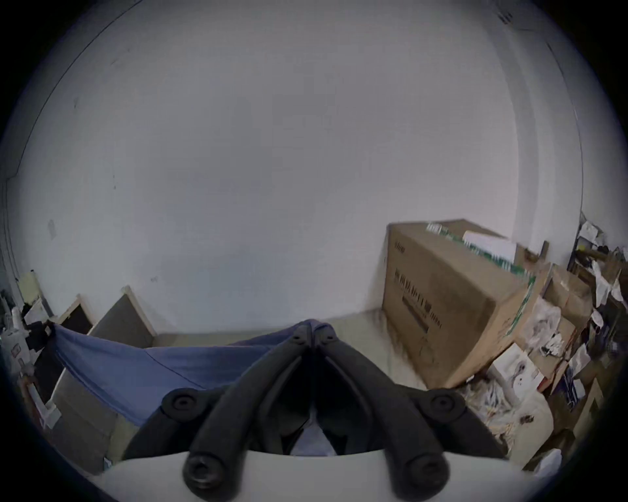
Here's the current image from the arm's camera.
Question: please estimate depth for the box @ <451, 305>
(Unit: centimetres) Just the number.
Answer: 45.1

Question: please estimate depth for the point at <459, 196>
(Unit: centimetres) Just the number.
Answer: 76.9

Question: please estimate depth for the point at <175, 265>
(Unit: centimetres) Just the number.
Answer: 75.3

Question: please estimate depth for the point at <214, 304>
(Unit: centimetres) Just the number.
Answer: 86.2

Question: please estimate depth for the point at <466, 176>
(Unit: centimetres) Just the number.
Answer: 72.4

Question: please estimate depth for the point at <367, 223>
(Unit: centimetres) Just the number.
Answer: 80.6

